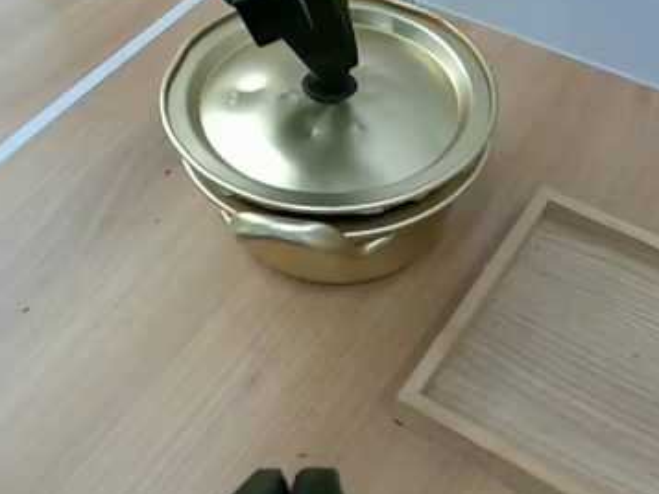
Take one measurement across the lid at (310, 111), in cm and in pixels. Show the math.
Physical size ≈ 17.0 cm
Edges: (173, 139), (489, 75)
Size in pixels = √((489 − 173)² + (139 − 75)²) = 322 px
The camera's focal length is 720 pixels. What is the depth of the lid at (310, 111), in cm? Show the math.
Depth = focal length × physical size ÷ size in pixels = 720 × 17.0 ÷ 322 = 38.0 cm
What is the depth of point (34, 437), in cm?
35.2
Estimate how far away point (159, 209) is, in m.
0.434
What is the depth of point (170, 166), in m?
0.454
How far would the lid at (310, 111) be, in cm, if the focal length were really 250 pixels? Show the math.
Depth = focal length × physical size ÷ size in pixels = 250 × 17.0 ÷ 322 = 13.2 cm
